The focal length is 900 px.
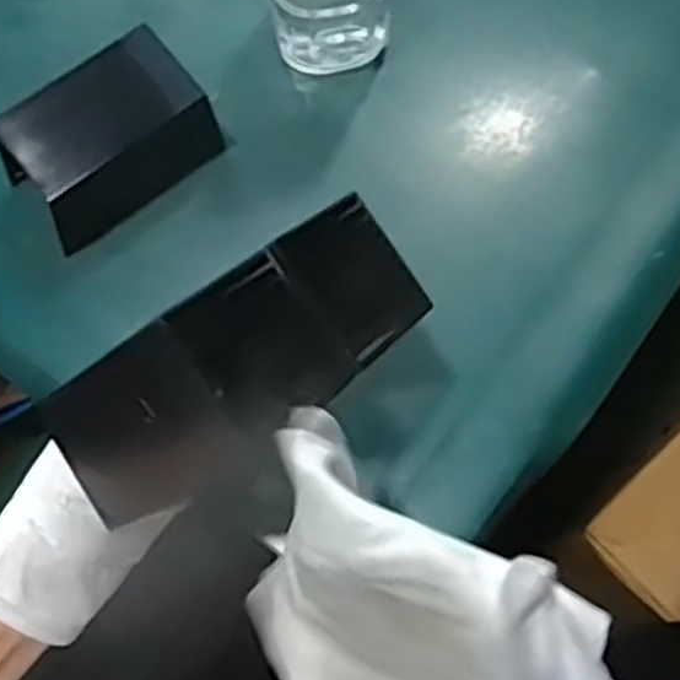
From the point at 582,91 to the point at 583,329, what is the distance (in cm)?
15.1

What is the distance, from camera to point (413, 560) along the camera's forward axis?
0.276 metres

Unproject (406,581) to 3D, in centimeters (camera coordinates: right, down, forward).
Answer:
(2.1, 7.4, 27.7)

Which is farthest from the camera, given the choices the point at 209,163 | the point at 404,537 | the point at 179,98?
the point at 209,163

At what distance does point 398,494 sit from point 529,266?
142 millimetres

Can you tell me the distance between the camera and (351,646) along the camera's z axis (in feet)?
1.002

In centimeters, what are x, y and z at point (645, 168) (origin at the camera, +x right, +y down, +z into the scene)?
(17.3, -9.7, 49.6)

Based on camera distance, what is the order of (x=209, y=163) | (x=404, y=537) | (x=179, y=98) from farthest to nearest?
(x=209, y=163), (x=179, y=98), (x=404, y=537)

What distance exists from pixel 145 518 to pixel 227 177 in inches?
7.87

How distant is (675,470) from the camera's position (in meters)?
0.820

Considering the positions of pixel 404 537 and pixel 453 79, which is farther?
pixel 453 79

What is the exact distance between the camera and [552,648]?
0.869 ft

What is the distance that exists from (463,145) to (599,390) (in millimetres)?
160

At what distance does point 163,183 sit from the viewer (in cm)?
49.1

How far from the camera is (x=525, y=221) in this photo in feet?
1.618

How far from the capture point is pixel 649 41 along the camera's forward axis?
20.69 inches

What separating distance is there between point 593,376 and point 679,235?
98 millimetres

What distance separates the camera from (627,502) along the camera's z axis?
824mm

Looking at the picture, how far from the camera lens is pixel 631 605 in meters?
0.777

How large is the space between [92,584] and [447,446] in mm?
178

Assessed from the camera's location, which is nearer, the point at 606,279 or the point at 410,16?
the point at 606,279

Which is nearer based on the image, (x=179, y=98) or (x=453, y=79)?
(x=179, y=98)

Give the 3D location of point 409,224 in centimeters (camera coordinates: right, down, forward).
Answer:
(3.9, -6.4, 49.2)
